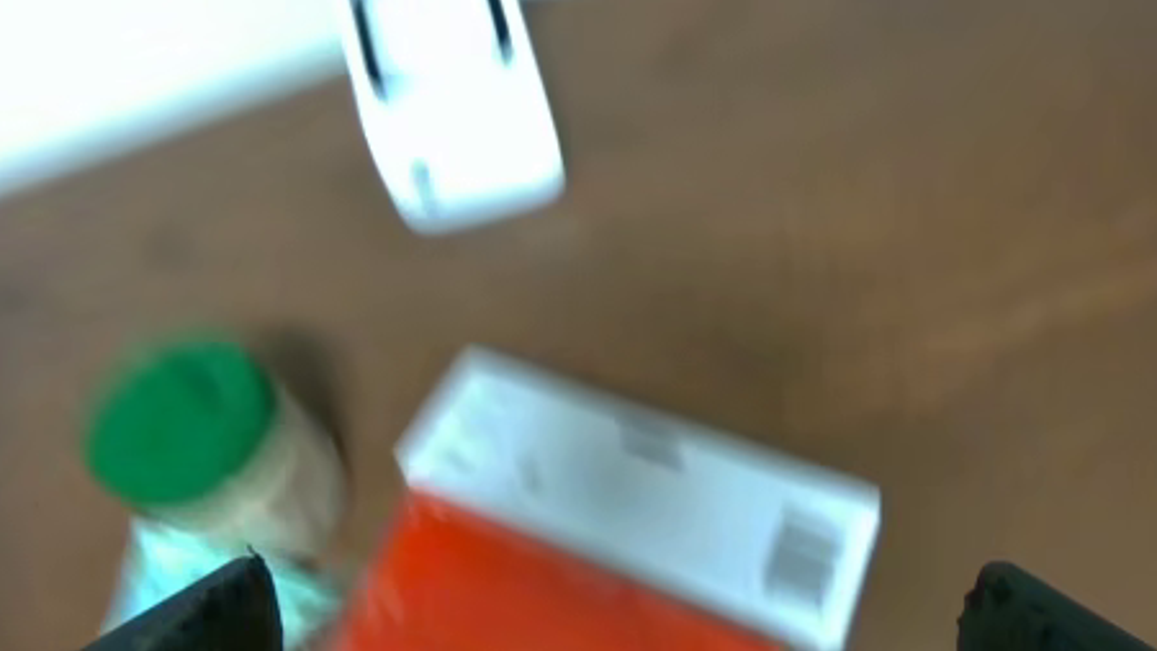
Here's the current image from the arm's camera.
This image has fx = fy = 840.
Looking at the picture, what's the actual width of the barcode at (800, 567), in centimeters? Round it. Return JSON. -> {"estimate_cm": 3}
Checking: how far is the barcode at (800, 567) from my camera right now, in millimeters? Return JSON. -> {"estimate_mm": 334}
